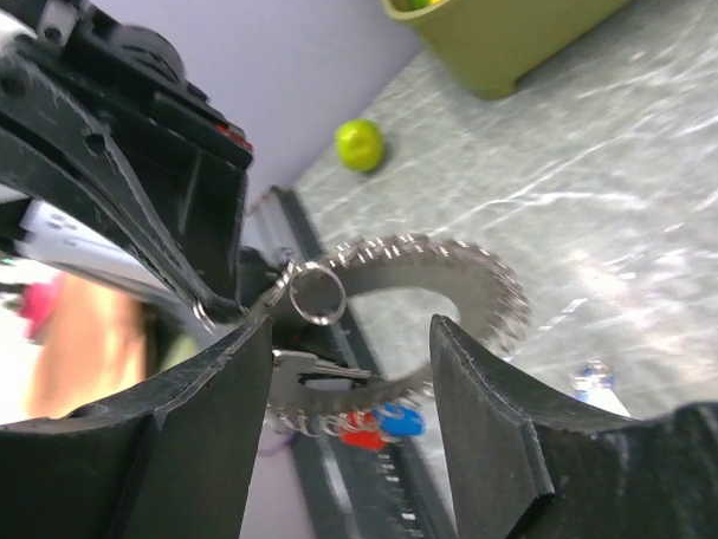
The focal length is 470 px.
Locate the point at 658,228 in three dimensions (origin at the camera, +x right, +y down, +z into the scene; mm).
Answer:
(266, -36, 405)

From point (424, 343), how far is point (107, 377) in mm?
635

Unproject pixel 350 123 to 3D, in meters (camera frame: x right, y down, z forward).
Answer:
(-0.012, -0.210, 0.666)

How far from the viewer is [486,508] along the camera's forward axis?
0.078m

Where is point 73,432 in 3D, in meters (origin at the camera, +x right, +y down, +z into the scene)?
(-0.032, 0.018, 0.052)

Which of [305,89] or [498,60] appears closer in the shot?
[498,60]

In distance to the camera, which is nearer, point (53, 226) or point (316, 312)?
point (316, 312)

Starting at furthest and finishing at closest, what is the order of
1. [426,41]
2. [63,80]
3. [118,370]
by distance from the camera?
1. [118,370]
2. [426,41]
3. [63,80]

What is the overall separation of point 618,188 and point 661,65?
5.78 inches

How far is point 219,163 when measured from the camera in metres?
0.212

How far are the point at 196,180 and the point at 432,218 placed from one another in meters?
0.412

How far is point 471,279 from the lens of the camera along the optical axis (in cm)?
18.7

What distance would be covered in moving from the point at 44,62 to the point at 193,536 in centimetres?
17.6

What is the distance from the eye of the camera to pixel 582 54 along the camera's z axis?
0.538 metres

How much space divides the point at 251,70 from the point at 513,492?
29.89 inches

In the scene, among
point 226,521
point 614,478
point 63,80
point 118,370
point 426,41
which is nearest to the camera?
point 614,478

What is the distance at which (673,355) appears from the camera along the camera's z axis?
0.359 m

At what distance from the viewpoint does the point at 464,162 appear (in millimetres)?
586

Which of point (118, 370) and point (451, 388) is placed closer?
point (451, 388)

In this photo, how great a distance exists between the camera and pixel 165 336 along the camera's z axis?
2.819ft

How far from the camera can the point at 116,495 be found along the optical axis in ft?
0.195

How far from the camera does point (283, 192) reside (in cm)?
85.4

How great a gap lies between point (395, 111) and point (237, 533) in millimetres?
694
